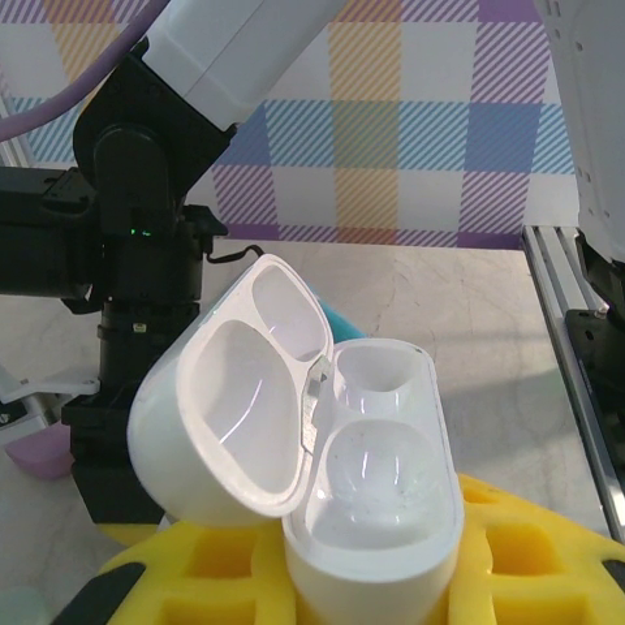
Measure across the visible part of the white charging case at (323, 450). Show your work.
Real size ≈ 4.0 cm
Opposite edges: (171, 346), (457, 542)
Apparent size = √((457 - 171)² + (542 - 346)²) = 347 px
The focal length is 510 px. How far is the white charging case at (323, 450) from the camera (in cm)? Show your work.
Depth = focal length · real size / apparent size = 510 · 4.0 / 347 = 5.9 cm
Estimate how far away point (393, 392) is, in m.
0.085
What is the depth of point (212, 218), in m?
0.316
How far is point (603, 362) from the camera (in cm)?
43.3
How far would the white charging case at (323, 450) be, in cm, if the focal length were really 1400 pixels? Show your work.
Depth = focal length · real size / apparent size = 1400 · 4.0 / 347 = 16.1 cm
